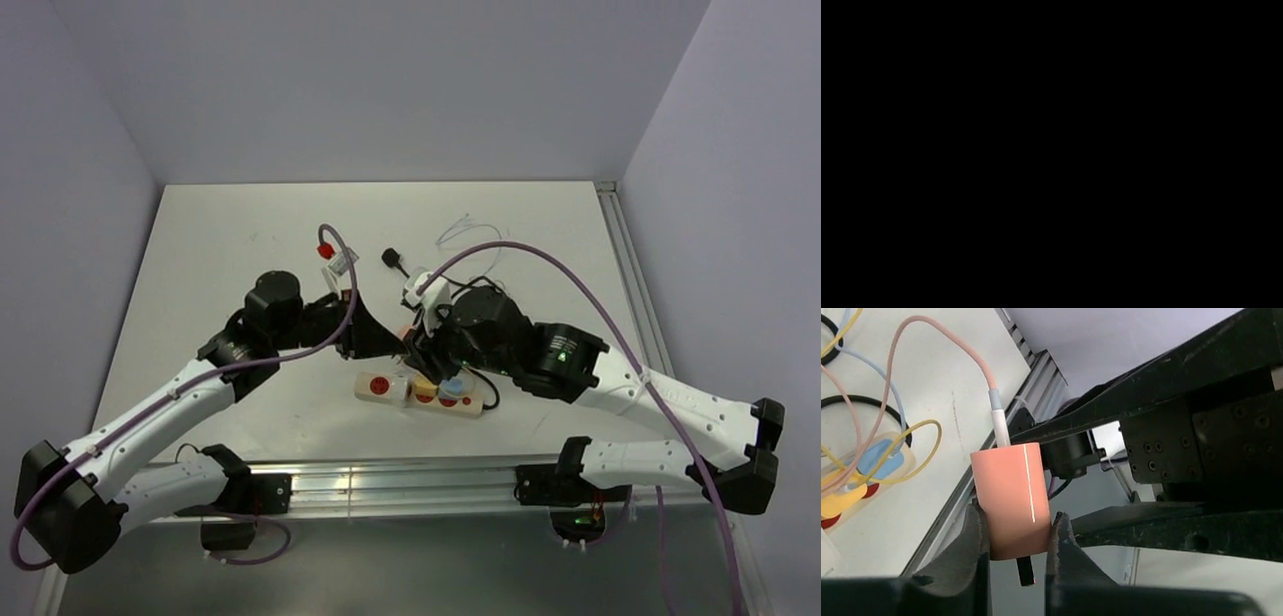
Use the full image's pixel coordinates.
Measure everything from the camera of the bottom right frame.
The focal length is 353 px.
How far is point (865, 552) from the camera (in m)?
0.345
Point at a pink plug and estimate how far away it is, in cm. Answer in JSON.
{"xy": [1013, 495], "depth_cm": 13.1}
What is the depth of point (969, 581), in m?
0.079
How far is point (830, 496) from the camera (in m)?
0.256
